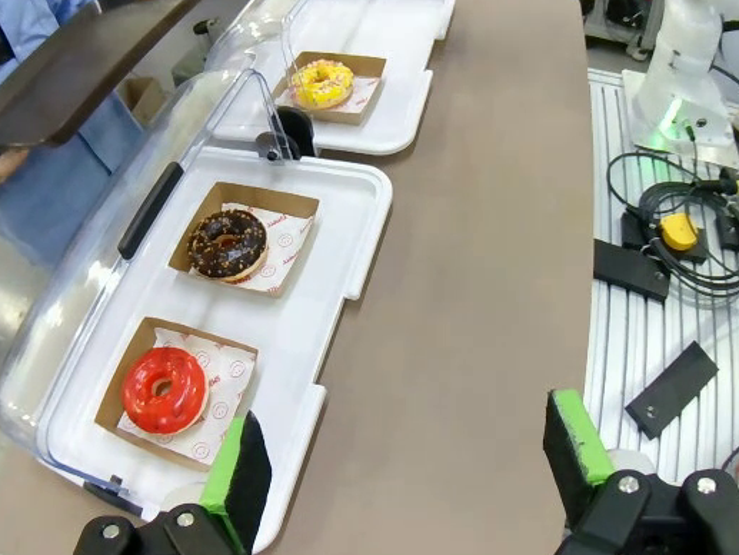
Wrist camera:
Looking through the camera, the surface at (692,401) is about 59.1cm away.
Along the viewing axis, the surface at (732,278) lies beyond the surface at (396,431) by 18.9cm.
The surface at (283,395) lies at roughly 48.7cm from the camera.
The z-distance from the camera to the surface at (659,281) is 67.6cm.
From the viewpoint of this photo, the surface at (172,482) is 44.5cm away.
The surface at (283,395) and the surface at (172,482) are 14.0cm apart.
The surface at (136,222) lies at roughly 37.0cm from the camera.
